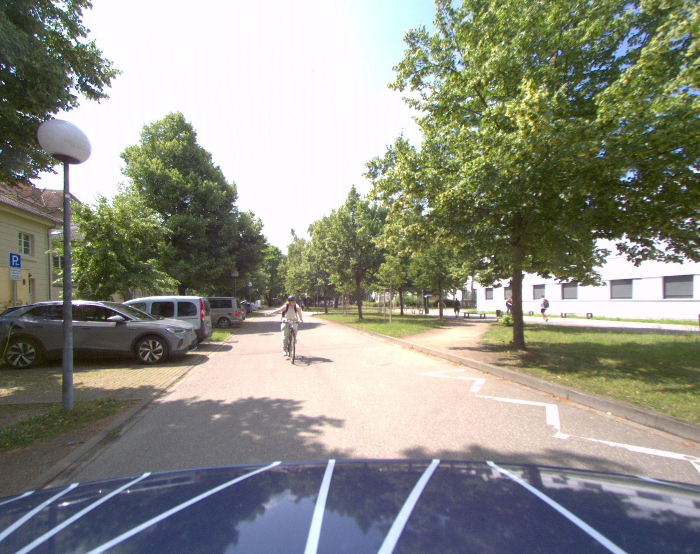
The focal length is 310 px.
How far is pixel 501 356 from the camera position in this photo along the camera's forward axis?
7.92 metres

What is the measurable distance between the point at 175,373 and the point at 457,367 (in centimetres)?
669

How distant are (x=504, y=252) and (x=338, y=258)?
425 inches

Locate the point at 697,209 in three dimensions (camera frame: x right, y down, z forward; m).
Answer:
(5.92, -1.12, 5.78)

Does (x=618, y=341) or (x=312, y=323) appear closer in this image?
(x=618, y=341)

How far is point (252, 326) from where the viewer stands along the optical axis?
21.2 metres

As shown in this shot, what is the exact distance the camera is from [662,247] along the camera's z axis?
701 cm

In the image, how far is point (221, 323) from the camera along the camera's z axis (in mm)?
18477

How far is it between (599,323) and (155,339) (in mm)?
24874

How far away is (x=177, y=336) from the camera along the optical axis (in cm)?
785

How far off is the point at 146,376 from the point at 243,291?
3106 centimetres

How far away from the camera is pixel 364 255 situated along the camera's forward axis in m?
18.5

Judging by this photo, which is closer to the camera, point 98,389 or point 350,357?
point 98,389

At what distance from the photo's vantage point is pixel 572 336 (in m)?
12.7

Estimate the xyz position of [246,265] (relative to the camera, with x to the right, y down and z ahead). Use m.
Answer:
(-7.52, -0.82, 21.99)

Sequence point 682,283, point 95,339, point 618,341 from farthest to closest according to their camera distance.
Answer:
point 682,283 → point 618,341 → point 95,339

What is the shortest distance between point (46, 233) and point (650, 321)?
137 ft

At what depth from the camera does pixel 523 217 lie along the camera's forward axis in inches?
279

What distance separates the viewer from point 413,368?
7224mm

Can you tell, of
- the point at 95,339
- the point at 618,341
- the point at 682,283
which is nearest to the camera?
the point at 95,339

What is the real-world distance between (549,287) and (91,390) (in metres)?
33.8

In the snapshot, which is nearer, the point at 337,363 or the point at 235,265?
the point at 337,363

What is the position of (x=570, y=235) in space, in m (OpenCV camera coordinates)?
(5.52, -1.00, 8.24)
